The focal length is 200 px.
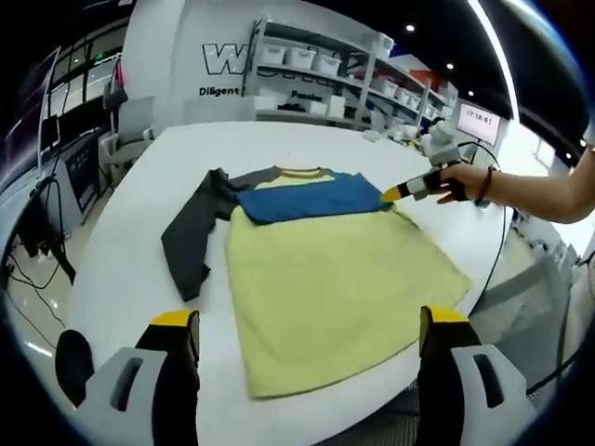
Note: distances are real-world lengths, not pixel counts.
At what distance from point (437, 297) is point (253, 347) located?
254 mm

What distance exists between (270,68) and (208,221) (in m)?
2.362

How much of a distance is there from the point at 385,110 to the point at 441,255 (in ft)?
12.529

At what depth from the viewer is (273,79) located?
7.134ft

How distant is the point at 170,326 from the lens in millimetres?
69

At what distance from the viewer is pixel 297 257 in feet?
0.829

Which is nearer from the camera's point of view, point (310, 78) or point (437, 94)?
point (310, 78)

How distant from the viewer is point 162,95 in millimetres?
1516

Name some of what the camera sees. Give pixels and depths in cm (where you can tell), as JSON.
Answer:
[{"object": "grey sleeve", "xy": [191, 242], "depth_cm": 21.9}, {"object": "white table", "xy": [129, 233]}, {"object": "yellow shirt", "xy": [324, 279], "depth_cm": 23.2}]

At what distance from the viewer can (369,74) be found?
1.982 meters

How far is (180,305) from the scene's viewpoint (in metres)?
0.167

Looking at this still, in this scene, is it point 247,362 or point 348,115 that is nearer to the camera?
point 247,362

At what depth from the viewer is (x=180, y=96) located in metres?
1.735

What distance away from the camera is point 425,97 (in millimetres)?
2541

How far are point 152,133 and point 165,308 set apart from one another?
2.056 metres

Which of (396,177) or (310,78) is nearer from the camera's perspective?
(396,177)

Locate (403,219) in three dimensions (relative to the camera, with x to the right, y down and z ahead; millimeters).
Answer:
(214, -6, 379)

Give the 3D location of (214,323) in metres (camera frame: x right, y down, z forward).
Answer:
(-0.086, 0.099, 0.162)
